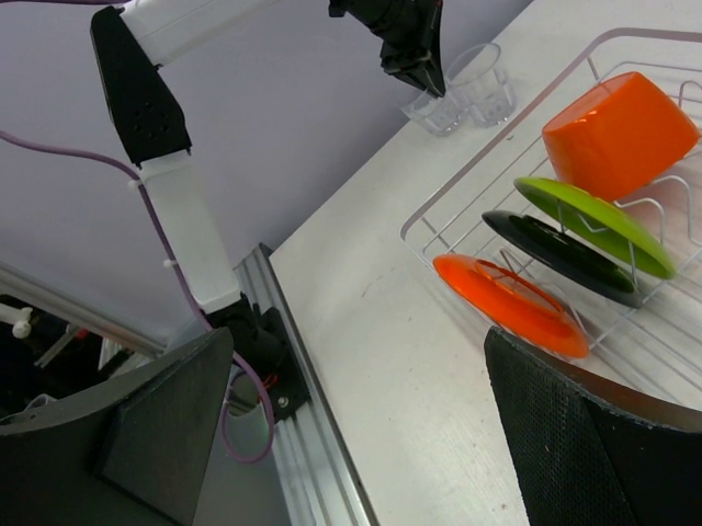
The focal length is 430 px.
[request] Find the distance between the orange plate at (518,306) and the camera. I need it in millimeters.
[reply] 324 mm
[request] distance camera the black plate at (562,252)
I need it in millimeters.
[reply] 323 mm
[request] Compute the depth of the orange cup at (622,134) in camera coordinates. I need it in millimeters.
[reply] 351 mm
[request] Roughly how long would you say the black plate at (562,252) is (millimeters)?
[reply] 135 mm
